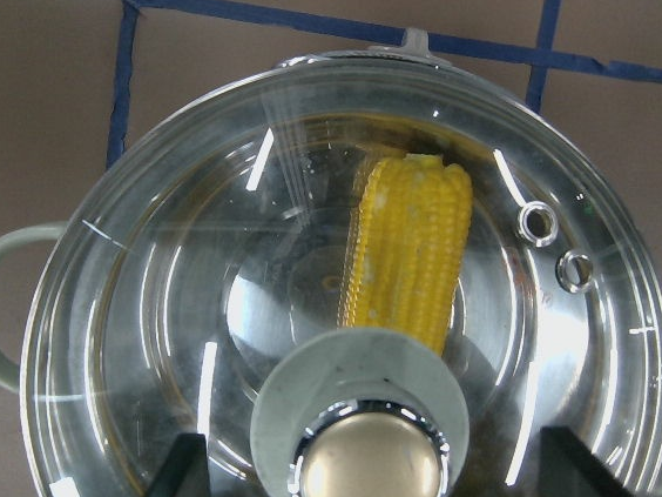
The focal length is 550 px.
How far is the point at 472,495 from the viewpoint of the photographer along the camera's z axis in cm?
26.4

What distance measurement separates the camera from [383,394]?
0.151m

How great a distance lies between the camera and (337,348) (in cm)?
16.7

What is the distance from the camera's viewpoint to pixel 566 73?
326mm

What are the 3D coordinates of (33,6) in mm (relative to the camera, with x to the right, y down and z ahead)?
(-170, -138, 309)

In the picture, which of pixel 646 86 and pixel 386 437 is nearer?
pixel 386 437

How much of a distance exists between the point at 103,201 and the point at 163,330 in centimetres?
9.5

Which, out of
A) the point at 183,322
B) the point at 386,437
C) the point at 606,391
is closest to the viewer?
the point at 386,437

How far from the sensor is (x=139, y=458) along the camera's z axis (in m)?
0.235

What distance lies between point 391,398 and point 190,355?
0.539ft

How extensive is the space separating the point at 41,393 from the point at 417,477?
0.142 meters

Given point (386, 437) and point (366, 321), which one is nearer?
point (386, 437)

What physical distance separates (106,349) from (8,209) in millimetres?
158

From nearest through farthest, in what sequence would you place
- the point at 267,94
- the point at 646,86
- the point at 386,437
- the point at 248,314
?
the point at 386,437, the point at 267,94, the point at 248,314, the point at 646,86

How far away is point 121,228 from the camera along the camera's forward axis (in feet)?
0.672

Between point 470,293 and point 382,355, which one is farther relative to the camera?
point 470,293

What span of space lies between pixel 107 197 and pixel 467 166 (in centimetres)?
14.5

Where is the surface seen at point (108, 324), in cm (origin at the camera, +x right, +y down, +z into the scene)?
(-9.0, 3.1, 22.1)

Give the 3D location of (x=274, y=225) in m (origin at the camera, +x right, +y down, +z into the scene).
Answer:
(-0.031, -0.013, 0.294)

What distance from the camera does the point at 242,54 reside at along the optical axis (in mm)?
317

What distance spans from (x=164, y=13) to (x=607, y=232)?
0.260 meters

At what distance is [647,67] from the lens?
327 millimetres

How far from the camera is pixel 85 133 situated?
1.052 ft
